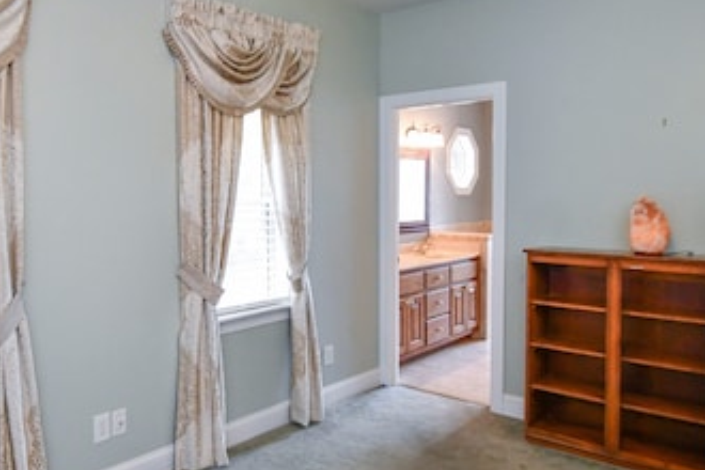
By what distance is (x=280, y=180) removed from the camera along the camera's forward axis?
3488 mm

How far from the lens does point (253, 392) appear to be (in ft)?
11.4

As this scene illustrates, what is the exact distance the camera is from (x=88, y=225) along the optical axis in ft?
8.57

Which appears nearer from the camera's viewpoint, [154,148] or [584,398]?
[154,148]

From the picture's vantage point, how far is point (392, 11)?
13.7 ft

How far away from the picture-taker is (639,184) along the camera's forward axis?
3.41 metres

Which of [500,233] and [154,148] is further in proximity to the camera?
[500,233]

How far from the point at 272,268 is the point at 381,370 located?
1.34 m

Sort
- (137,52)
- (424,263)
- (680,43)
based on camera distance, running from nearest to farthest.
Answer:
(137,52) → (680,43) → (424,263)

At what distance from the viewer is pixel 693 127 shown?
3246 mm

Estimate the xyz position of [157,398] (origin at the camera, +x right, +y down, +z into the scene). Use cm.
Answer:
(-97, 80, 295)

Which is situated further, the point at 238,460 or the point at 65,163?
the point at 238,460

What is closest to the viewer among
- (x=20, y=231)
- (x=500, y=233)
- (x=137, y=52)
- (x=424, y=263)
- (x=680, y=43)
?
(x=20, y=231)

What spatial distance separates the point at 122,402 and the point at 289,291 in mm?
1196

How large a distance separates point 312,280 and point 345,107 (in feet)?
3.86

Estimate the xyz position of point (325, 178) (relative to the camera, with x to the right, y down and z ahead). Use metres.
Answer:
(-0.19, -0.38, 3.90)

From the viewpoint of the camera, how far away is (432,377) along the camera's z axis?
4.74m

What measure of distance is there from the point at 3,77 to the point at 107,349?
4.16 feet

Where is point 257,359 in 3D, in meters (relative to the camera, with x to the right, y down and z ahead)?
(-0.56, 0.71, 3.49)

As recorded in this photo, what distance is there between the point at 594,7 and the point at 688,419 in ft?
7.25

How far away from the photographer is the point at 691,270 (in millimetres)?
3009

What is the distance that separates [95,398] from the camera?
2.69m

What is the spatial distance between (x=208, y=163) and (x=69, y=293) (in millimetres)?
914
